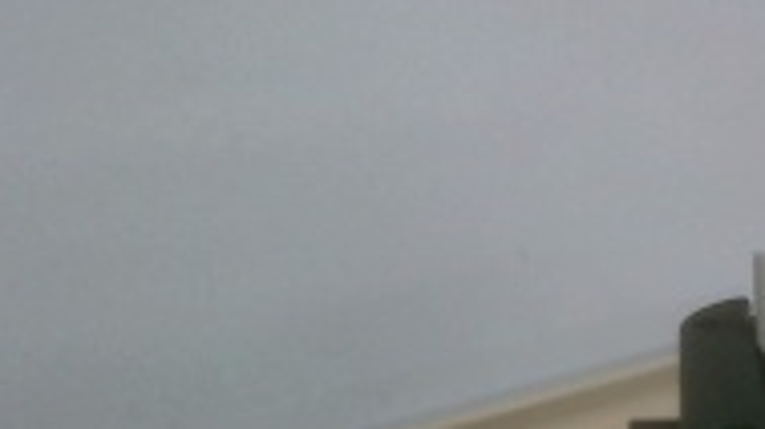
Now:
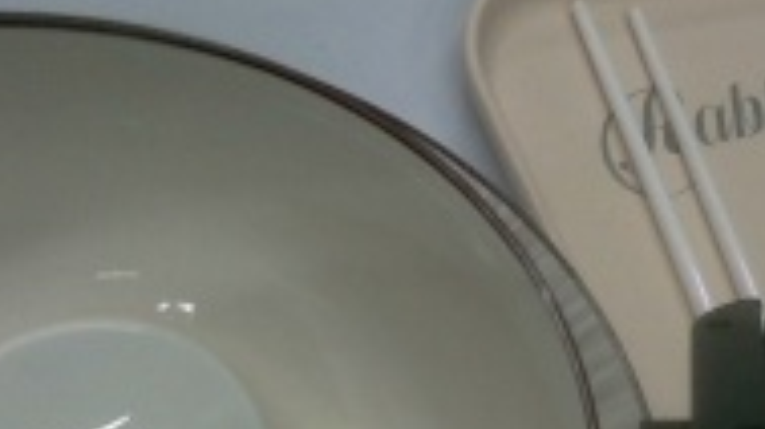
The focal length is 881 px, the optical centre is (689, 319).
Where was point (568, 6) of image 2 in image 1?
out of view
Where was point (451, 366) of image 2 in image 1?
out of view
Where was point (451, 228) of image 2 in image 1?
out of view
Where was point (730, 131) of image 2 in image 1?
out of view
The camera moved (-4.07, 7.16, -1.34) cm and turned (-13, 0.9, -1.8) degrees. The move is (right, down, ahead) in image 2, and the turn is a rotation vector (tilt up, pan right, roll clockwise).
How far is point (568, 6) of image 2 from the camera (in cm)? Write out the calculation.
Match in image 1: out of view, so can't triangulate
Estimated depth ≈ 23.6 cm
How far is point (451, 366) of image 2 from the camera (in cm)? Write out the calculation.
Match in image 1: out of view, so can't triangulate
Estimated depth ≈ 16.2 cm
